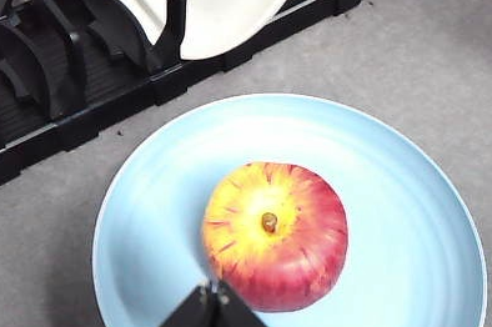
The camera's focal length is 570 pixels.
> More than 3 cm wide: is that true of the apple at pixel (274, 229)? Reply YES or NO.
YES.
